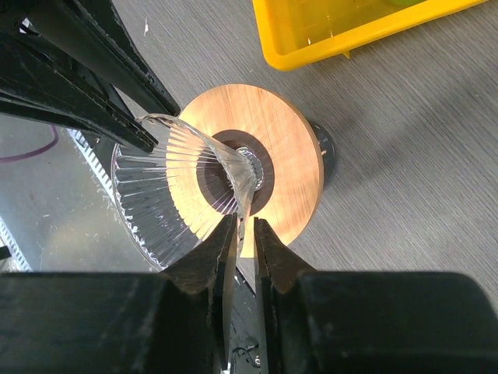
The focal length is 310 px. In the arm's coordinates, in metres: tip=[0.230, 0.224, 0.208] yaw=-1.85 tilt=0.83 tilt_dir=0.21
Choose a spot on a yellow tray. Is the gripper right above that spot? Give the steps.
Yellow tray: at (301, 31)
Where the gripper would land: (283, 202)
Error right in the picture ≈ -0.037 m (measured parallel to the ground, though from here the point appears right of the landing spot)
Error up in the picture ≈ 0.146 m
Picture right, in the arm's axes = (cos(yaw), sin(yaw)) = (cos(-1.85), sin(-1.85)) = (-0.276, -0.961)
Picture up, in the arm's axes = (-sin(yaw), cos(yaw)) = (0.961, -0.276)
Move = error right · picture right + error up · picture up = -0.037 · (-0.276, -0.961) + 0.146 · (0.961, -0.276) = (0.151, -0.005) m
Target = tip + move = (0.230, 0.224) + (0.151, -0.005) = (0.381, 0.219) m
Distance to move = √(0.151² + (-0.005)²) = 0.151 m
Lined up (within 0.02 m)? 0.151 ≥ 0.02, so no
